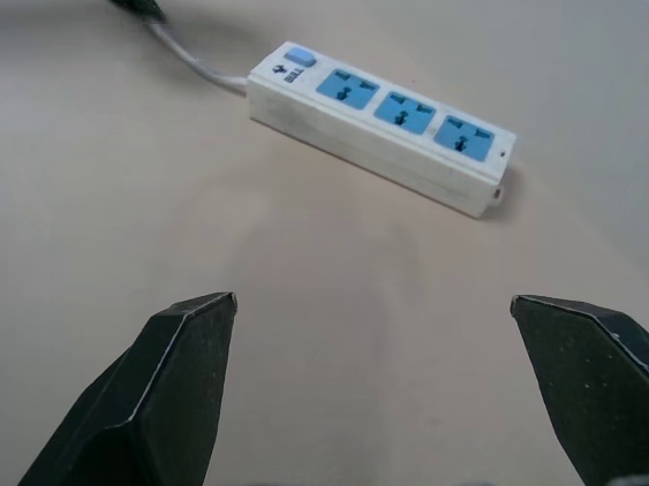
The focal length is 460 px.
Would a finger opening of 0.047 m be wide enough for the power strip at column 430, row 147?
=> No
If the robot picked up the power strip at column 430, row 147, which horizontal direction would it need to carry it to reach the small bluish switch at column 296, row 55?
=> Left
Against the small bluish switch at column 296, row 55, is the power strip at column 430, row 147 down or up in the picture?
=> Down
